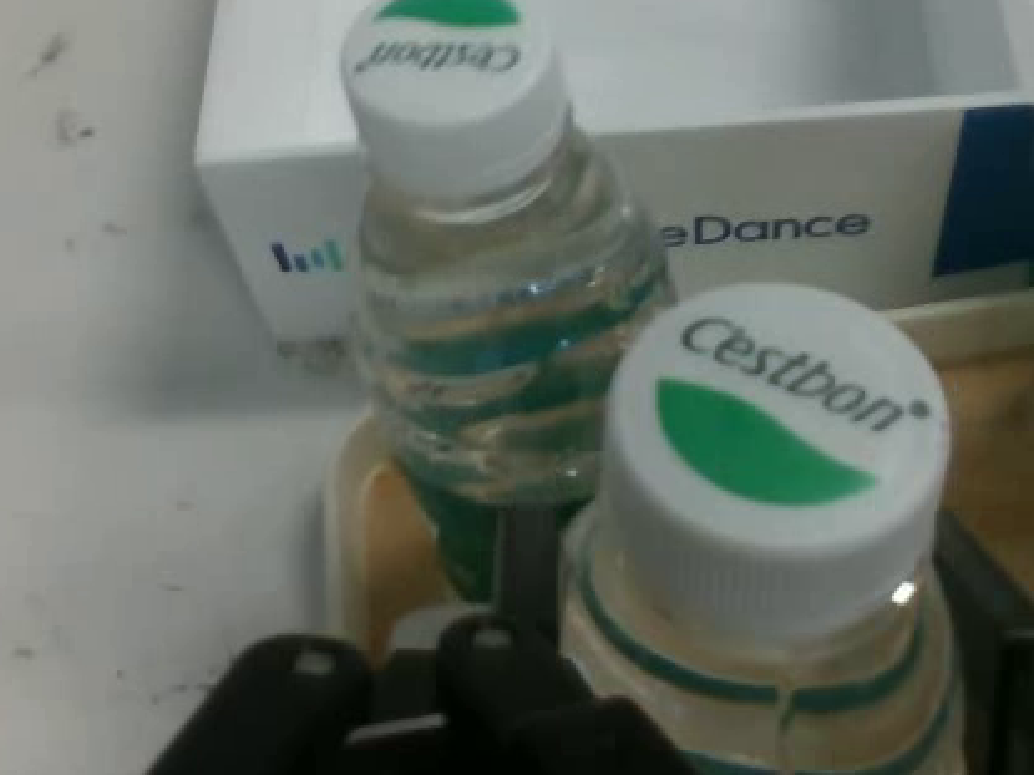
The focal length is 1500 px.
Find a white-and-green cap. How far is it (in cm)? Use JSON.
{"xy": [778, 442], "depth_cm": 14.9}
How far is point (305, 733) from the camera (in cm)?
12.3
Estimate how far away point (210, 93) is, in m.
0.376
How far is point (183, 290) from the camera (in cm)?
44.3
